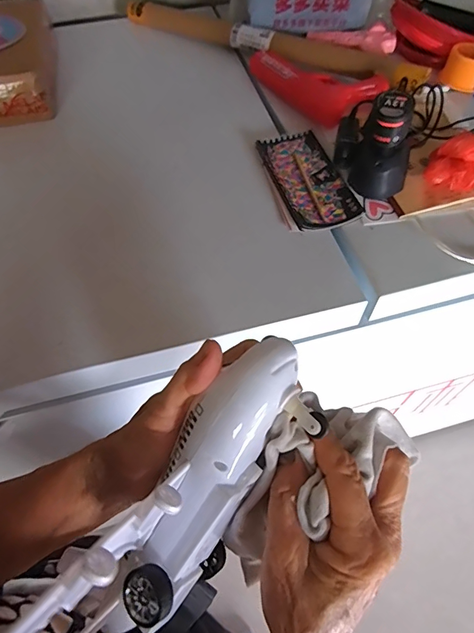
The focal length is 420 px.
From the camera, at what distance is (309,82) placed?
2.090ft

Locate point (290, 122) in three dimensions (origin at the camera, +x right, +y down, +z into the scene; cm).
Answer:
(8.3, -29.6, 63.9)

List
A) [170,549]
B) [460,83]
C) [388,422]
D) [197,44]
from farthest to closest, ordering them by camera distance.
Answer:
[197,44] > [460,83] > [388,422] > [170,549]

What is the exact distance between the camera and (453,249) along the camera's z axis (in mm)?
485

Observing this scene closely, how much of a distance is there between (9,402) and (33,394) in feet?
0.096

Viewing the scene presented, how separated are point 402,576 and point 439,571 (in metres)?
0.093

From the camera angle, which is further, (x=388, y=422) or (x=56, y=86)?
(x=56, y=86)

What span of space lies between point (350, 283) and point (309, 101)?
1.060 ft

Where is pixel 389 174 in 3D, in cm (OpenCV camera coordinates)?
(18.9, -17.6, 51.7)

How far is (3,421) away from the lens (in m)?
0.461

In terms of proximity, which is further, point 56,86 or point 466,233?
point 56,86

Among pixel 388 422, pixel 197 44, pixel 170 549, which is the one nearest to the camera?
pixel 170 549

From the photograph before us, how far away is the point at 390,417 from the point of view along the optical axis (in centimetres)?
25.5

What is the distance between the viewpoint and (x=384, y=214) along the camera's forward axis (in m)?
0.521

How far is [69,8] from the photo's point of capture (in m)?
0.851

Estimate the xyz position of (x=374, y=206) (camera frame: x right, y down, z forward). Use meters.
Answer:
(0.174, -0.140, 0.530)

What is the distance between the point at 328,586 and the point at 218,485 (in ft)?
0.228

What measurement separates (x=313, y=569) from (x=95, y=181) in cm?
68.1

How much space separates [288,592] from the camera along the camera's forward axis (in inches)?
8.10

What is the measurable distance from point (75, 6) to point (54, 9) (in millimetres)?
43

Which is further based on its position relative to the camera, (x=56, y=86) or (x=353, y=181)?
(x=56, y=86)

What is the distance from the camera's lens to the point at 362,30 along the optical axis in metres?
0.724

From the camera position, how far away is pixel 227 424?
215 mm
